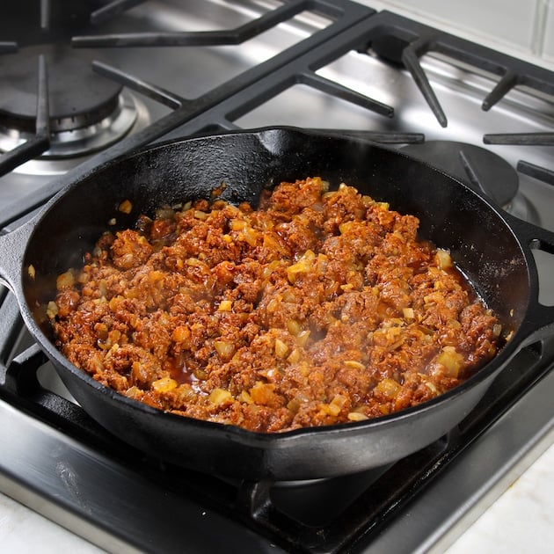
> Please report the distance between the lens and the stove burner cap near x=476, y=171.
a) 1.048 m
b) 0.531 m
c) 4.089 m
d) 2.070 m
a
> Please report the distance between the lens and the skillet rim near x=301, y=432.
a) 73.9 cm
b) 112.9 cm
a
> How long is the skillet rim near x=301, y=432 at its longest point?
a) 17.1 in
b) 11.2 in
b
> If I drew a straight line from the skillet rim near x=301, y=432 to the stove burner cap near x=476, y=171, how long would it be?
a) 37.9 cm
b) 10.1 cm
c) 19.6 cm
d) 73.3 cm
a
